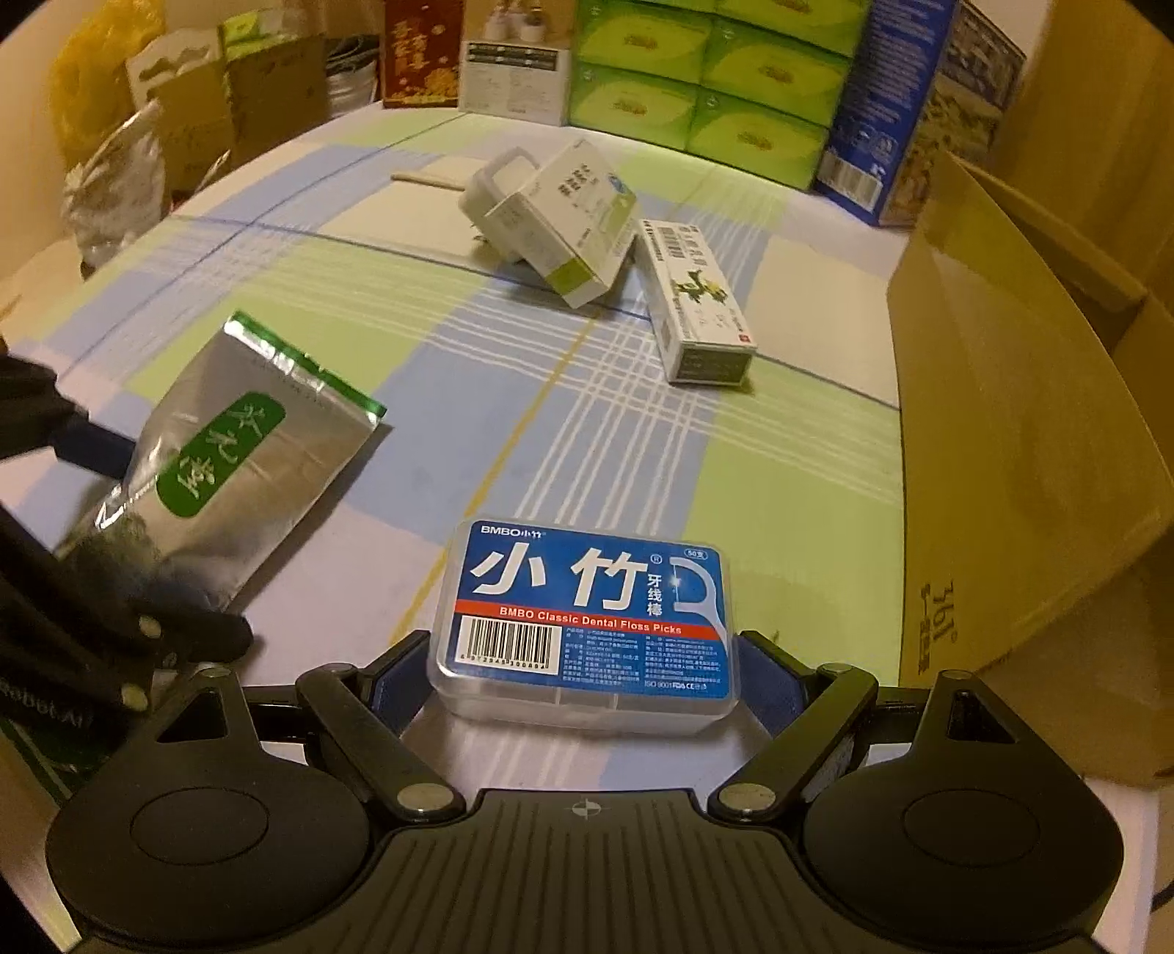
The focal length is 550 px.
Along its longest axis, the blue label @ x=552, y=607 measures 2.6 inches.
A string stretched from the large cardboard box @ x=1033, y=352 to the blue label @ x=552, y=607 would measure 7.0 inches.
